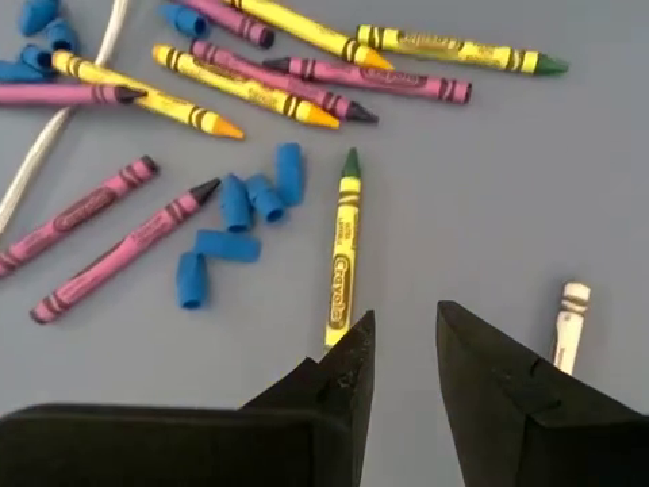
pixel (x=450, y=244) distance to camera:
0.17 m
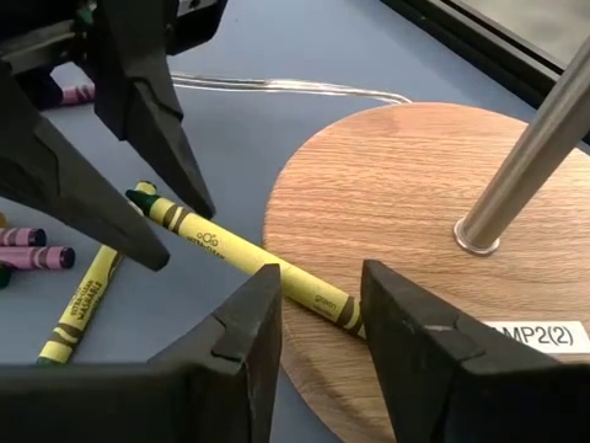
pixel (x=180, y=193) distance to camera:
0.14 m
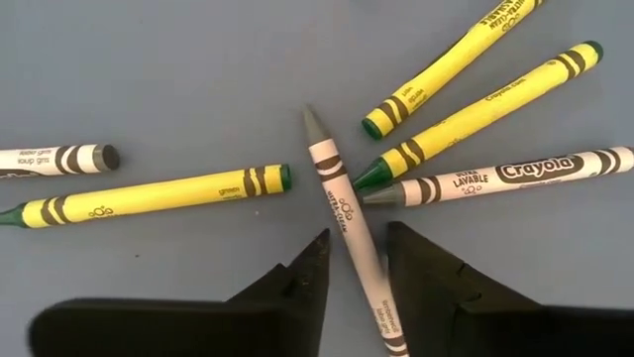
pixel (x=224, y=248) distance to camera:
0.10 m
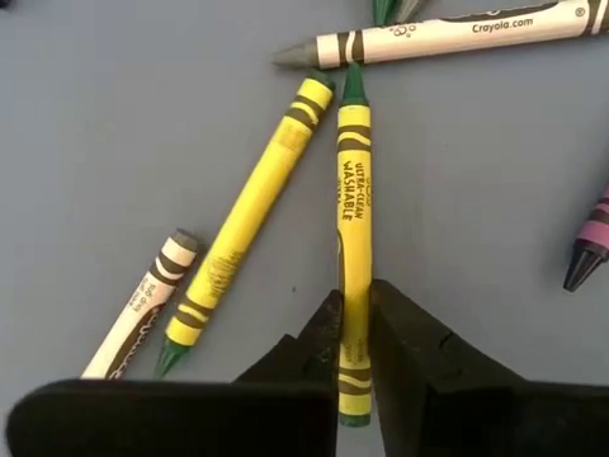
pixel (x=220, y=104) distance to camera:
0.11 m
